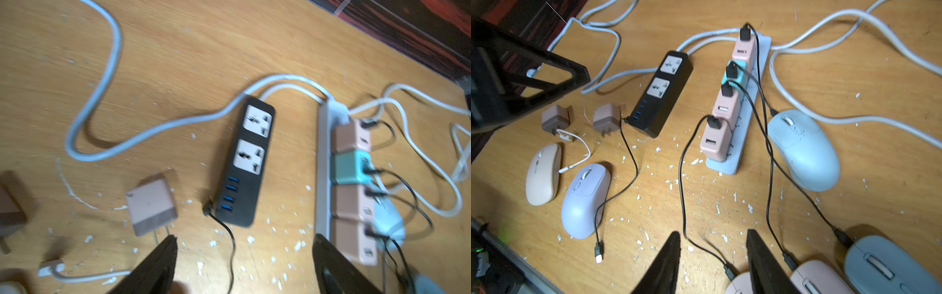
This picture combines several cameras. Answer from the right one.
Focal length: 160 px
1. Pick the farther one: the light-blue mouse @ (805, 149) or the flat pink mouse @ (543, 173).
The flat pink mouse is further.
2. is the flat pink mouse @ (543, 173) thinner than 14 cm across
Yes
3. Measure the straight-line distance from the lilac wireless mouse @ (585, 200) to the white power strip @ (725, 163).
Straight line: 22.1 cm.
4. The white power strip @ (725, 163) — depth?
Maybe 22.5 cm.
